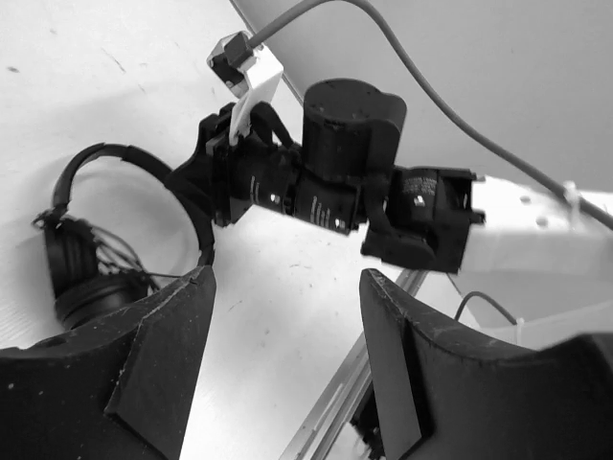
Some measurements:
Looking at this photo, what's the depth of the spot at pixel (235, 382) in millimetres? 397
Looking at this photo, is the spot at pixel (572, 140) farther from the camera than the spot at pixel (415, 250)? Yep
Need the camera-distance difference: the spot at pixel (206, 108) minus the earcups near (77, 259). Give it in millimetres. 223
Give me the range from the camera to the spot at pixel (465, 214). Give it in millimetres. 269
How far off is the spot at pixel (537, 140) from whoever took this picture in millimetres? 564
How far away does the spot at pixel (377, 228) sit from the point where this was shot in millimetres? 279
